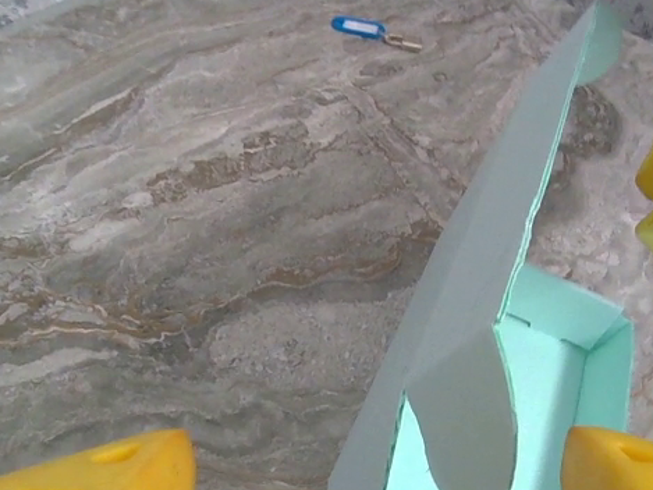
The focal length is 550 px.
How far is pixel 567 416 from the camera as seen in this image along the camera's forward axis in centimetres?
27.6

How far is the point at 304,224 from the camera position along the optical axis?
34.2 centimetres

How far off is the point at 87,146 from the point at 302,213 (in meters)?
0.147

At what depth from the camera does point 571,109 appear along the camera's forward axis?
45.3cm

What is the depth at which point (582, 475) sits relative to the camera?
8.2 centimetres

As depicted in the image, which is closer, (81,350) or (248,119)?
(81,350)

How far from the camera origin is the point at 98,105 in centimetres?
38.9

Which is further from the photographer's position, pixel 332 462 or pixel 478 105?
pixel 478 105

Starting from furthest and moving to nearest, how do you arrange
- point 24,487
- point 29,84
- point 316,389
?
point 29,84
point 316,389
point 24,487

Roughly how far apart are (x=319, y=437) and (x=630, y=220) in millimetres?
273

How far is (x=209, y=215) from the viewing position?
339 mm

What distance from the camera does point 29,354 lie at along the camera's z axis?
0.272 metres

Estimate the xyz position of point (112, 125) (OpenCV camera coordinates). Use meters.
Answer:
(-0.143, -0.080, 0.377)

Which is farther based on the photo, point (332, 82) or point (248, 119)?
point (332, 82)

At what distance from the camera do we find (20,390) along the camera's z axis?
261 millimetres

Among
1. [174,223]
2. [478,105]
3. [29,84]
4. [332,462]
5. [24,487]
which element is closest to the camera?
[24,487]

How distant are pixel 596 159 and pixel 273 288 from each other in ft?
0.919

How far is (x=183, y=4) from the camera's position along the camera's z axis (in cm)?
48.1

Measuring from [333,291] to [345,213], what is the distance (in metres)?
0.061

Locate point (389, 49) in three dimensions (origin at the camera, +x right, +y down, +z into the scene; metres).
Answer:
(0.055, -0.171, 0.477)

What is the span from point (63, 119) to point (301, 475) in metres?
0.281

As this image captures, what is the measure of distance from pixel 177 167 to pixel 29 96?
0.121 metres

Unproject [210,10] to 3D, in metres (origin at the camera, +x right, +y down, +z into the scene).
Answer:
(-0.099, -0.202, 0.482)
